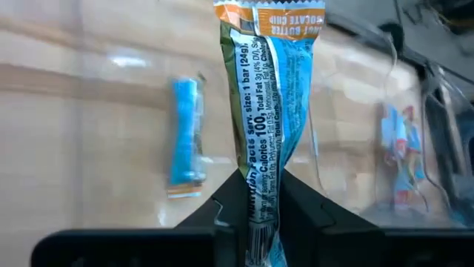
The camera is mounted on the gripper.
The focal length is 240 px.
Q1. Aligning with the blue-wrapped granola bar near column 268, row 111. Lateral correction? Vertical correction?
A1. Relative to where the gripper currently aims, the blue-wrapped granola bar near column 268, row 111 lies 0 millimeters right and 34 millimeters up.

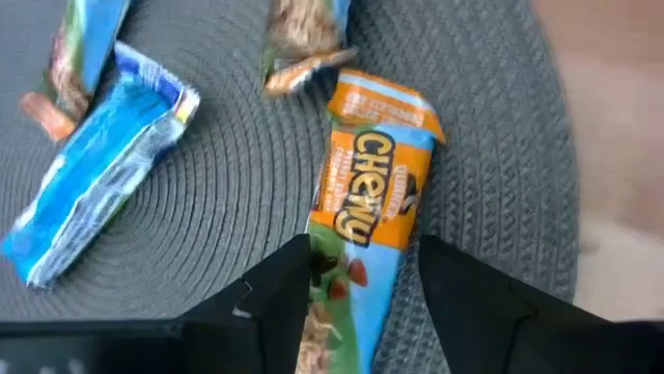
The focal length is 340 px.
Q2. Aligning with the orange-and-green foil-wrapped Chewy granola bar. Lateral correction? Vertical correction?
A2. Relative to where the gripper currently aims, the orange-and-green foil-wrapped Chewy granola bar lies 2 millimeters left and 15 millimeters up.

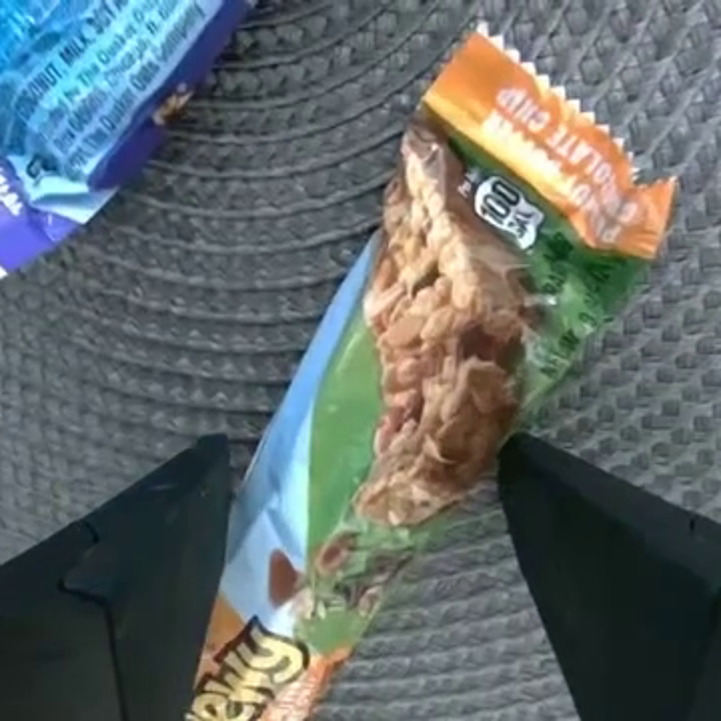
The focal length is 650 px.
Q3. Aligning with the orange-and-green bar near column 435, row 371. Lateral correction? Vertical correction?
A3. Relative to where the gripper currently aims, the orange-and-green bar near column 435, row 371 lies 5 millimeters right and 23 millimeters up.

